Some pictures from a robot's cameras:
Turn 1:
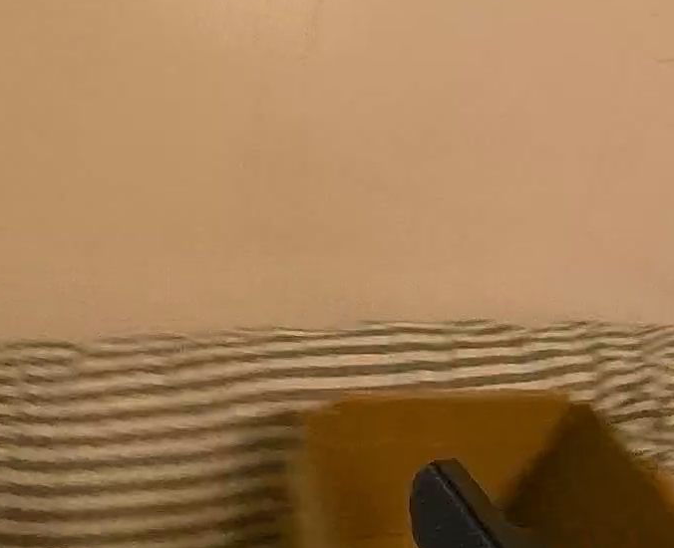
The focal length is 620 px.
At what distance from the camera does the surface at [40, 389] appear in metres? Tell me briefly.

The depth of the surface at [40, 389] is 0.416 metres.

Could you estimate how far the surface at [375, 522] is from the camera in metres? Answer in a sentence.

The camera sees the surface at [375, 522] at a depth of 0.444 metres.

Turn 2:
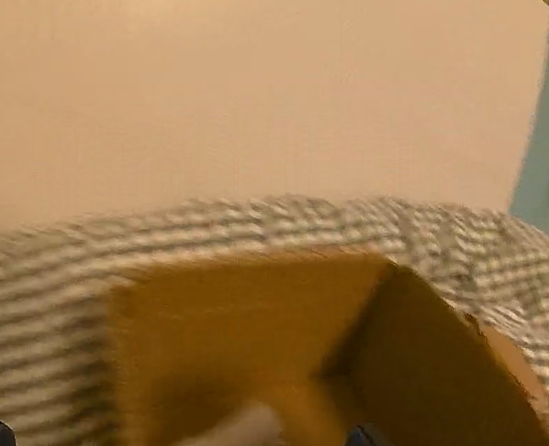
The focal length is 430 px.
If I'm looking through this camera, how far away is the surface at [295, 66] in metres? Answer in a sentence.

From the viewpoint of this photo, the surface at [295, 66] is 0.490 metres away.

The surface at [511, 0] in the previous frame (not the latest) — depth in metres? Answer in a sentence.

The range from the camera to the surface at [511, 0] in the previous frame (not the latest) is 0.516 metres.

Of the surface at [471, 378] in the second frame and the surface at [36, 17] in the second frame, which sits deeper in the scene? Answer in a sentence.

Of the surface at [471, 378] in the second frame and the surface at [36, 17] in the second frame, the more remote from the camera is the surface at [36, 17] in the second frame.

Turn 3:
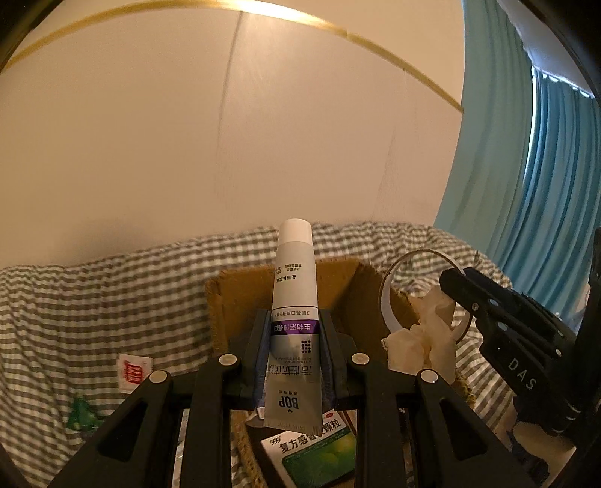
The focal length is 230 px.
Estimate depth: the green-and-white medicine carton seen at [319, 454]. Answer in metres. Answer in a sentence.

In this image, the depth of the green-and-white medicine carton seen at [319, 454] is roughly 0.164 metres.

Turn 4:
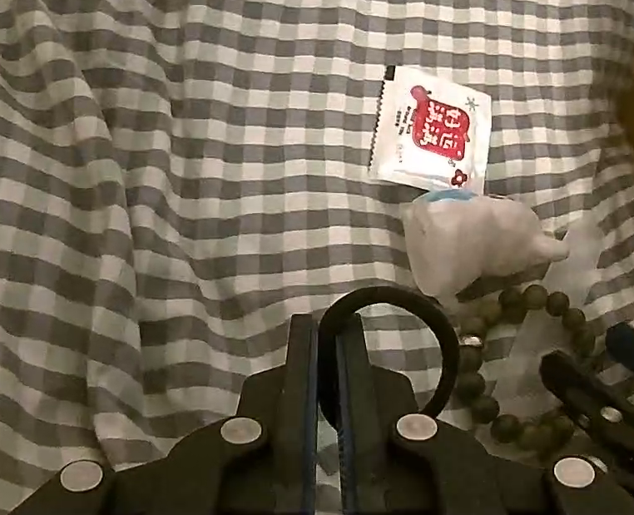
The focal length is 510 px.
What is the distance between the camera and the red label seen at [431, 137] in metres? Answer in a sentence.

Measured from the camera, the red label seen at [431, 137] is 0.247 metres away.

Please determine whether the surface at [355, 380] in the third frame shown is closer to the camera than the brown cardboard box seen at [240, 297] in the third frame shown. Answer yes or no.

yes

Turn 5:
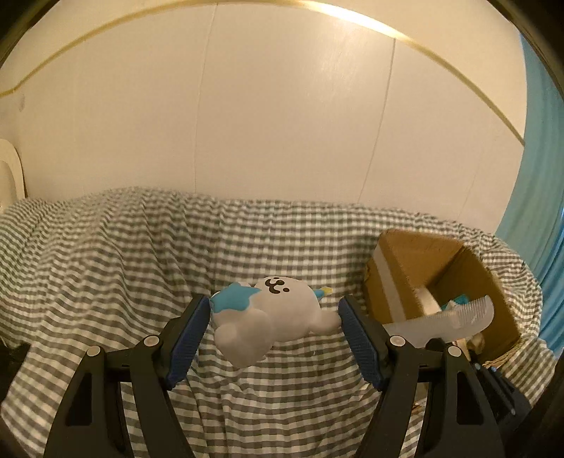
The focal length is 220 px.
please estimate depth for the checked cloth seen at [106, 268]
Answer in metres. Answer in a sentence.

The depth of the checked cloth seen at [106, 268] is 0.252 metres.

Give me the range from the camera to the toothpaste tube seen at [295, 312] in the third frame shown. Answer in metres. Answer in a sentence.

The toothpaste tube seen at [295, 312] in the third frame shown has a depth from the camera of 0.108 metres.

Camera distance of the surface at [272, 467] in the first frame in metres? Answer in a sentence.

Measured from the camera, the surface at [272, 467] in the first frame is 0.438 metres away.

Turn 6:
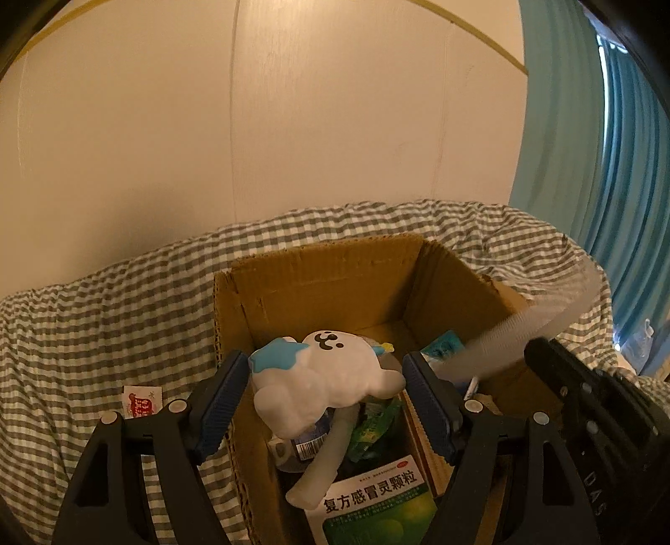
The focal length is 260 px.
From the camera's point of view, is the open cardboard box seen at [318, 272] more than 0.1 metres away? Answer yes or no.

yes

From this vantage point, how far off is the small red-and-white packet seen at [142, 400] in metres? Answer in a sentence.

The distance between the camera and the small red-and-white packet seen at [142, 400] comes out to 0.227 metres.

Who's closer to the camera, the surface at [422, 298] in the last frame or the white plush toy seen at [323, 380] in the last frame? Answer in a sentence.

Of the surface at [422, 298] in the last frame and the white plush toy seen at [323, 380] in the last frame, the one in front from the camera's view is the white plush toy seen at [323, 380] in the last frame.

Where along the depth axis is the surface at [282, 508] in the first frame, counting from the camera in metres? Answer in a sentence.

The scene depth at the surface at [282, 508] in the first frame is 0.423 metres.

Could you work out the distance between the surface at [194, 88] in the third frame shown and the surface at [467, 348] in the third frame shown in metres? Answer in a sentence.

The real-world distance between the surface at [194, 88] in the third frame shown and the surface at [467, 348] in the third frame shown is approximately 0.589 metres.

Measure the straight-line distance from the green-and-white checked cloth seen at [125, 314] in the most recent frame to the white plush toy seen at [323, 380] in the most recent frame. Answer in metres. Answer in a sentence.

A string stretched from the green-and-white checked cloth seen at [125, 314] in the most recent frame to the white plush toy seen at [323, 380] in the most recent frame would measure 0.300 metres.

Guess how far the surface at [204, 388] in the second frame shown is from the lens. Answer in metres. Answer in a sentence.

Judging by eye, the surface at [204, 388] in the second frame shown is 0.333 metres from the camera.

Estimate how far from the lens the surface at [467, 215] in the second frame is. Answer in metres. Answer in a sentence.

The surface at [467, 215] in the second frame sits 0.594 metres from the camera.

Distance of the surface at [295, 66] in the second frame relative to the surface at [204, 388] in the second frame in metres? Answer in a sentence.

Measured point to point, the surface at [204, 388] in the second frame and the surface at [295, 66] in the second frame are 0.369 metres apart.

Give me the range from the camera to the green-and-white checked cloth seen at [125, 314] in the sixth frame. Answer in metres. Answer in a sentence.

Measured from the camera, the green-and-white checked cloth seen at [125, 314] in the sixth frame is 0.255 metres away.

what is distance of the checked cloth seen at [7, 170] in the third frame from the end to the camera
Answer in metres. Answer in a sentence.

Seen from the camera, the checked cloth seen at [7, 170] in the third frame from the end lies at a depth of 0.159 metres.

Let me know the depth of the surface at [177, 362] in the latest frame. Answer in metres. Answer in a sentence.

The distance between the camera and the surface at [177, 362] in the latest frame comes out to 0.263 metres.

